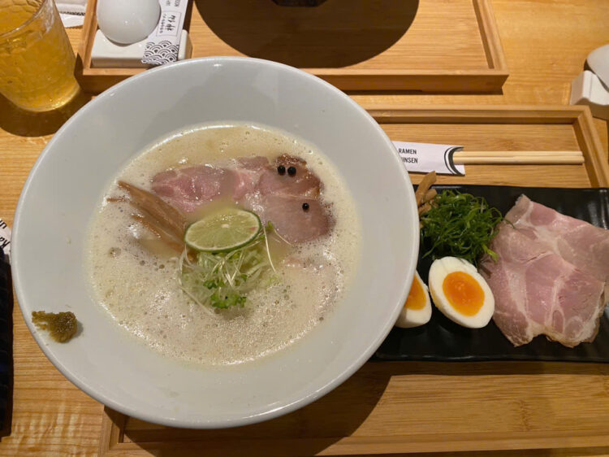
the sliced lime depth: 0.31 m
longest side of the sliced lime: 0.04 m
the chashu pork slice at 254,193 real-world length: 0.11 m
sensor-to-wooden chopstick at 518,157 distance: 0.39 m
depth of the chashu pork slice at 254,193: 0.34 m
